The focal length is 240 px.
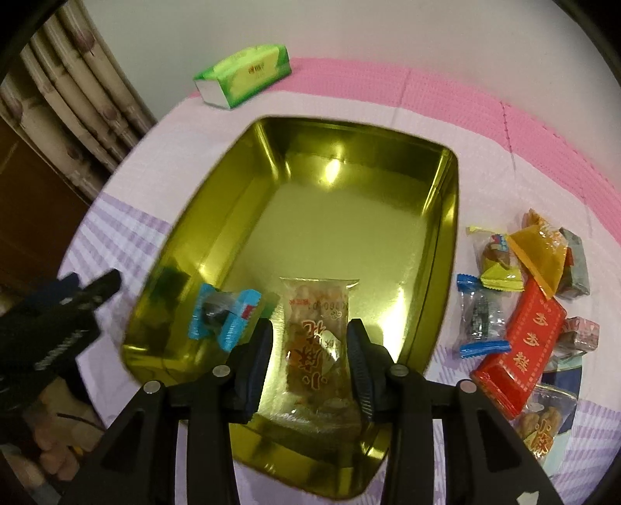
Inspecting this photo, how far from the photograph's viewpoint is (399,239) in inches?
6.63

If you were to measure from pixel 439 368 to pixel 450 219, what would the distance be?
97mm

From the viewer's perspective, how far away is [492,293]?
0.128 m

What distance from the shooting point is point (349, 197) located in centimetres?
18.9

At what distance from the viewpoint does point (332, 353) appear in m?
0.128

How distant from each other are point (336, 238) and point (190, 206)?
0.364 feet

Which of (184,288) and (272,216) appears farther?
(272,216)

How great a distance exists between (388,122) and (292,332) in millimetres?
235

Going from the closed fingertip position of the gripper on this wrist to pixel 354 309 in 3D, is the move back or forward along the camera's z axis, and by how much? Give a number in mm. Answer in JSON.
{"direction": "forward", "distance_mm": 26}

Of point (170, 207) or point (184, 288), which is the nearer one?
point (184, 288)

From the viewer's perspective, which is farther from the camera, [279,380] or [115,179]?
[115,179]

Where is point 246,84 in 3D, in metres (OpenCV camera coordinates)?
(-0.092, -0.262, 0.269)

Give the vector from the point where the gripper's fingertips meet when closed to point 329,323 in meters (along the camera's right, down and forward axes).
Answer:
(0.011, -0.002, 0.006)

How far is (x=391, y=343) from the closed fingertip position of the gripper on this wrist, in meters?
0.056

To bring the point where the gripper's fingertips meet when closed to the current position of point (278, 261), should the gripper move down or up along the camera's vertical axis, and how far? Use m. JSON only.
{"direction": "up", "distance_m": 0.039}

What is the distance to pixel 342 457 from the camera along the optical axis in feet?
0.384

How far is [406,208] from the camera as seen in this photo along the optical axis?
17.7 cm

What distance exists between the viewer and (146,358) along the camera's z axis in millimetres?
139

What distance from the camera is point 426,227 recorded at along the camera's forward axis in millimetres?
168

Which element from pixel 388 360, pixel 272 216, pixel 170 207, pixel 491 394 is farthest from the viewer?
pixel 170 207

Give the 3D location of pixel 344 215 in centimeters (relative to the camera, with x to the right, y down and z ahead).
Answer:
(2.7, -3.9, 18.3)

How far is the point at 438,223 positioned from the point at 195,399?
18.9 centimetres

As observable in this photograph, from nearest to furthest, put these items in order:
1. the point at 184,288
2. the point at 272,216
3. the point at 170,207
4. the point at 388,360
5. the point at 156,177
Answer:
the point at 388,360 < the point at 184,288 < the point at 272,216 < the point at 170,207 < the point at 156,177

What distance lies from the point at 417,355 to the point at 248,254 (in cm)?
13.9

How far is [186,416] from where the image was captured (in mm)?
63

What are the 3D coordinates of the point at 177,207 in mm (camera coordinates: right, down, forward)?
(-139, -61, 221)

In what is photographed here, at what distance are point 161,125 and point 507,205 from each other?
527mm
